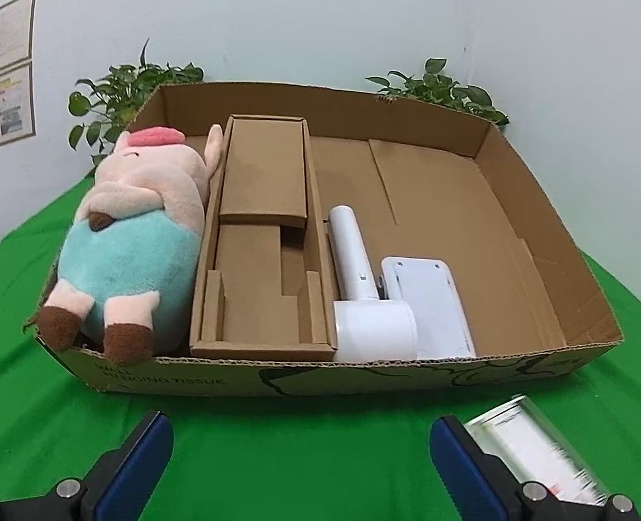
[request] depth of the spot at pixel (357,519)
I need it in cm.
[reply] 15.7 cm
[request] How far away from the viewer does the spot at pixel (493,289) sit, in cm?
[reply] 31.0 cm
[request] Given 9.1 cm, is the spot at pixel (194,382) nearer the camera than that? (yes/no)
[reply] no
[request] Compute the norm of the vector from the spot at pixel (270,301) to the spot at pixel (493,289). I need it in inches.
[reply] 8.5 in
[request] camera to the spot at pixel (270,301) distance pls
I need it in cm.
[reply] 22.2 cm
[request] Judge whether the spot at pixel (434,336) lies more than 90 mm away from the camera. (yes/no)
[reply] yes
